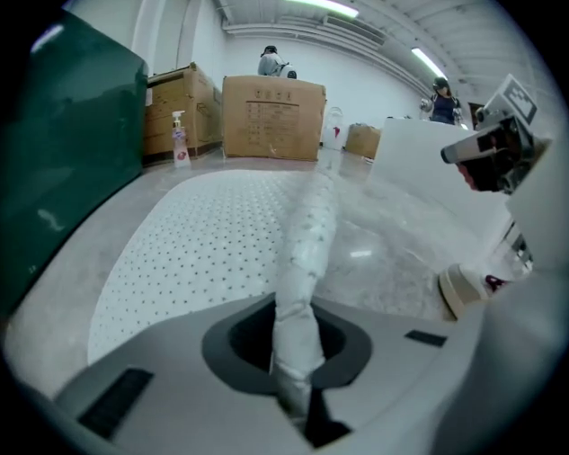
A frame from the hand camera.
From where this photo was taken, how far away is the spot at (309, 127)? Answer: 25.4 inches.
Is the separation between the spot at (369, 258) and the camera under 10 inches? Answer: Yes.
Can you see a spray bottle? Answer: Yes.
